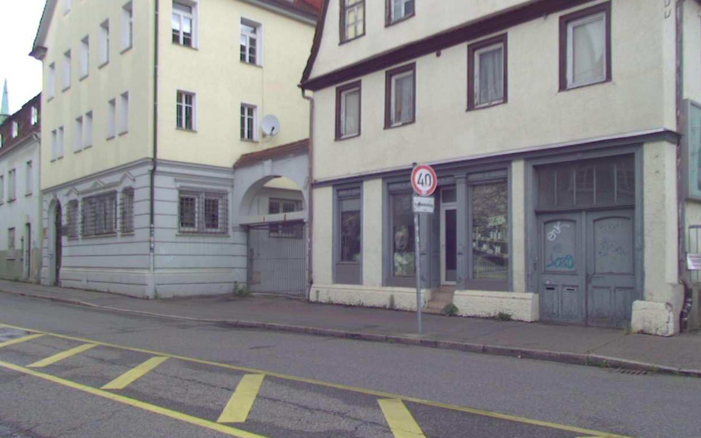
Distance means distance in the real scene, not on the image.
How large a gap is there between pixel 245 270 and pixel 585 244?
1267 cm

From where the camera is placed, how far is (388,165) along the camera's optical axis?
50.8 feet

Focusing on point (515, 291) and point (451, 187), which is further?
point (451, 187)

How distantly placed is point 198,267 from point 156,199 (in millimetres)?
2703

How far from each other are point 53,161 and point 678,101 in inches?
981

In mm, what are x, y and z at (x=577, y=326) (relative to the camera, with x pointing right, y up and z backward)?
(4608, -2121, -11670)

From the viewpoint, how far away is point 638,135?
10932mm

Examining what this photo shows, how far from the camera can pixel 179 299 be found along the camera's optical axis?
1905cm

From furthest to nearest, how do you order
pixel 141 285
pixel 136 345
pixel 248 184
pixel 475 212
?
pixel 248 184 > pixel 141 285 > pixel 475 212 > pixel 136 345

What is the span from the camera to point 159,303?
18013mm

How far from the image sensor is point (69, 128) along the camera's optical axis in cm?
2449

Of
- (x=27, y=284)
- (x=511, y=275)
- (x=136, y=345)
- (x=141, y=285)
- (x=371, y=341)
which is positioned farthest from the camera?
(x=27, y=284)

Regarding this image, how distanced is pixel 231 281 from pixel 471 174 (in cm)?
1053

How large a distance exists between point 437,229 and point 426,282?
1396mm

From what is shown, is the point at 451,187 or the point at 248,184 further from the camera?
the point at 248,184

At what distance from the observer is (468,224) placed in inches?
544

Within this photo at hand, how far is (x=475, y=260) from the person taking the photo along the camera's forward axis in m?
13.7

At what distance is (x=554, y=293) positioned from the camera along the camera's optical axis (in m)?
12.3

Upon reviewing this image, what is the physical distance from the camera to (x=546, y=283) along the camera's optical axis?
12.4m

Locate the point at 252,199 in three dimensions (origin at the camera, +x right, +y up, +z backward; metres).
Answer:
(-3.59, 0.70, -20.97)

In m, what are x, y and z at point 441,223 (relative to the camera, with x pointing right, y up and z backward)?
(2.33, -0.12, -14.89)

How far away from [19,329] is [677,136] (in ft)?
44.2

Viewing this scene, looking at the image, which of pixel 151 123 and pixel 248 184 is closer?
pixel 151 123
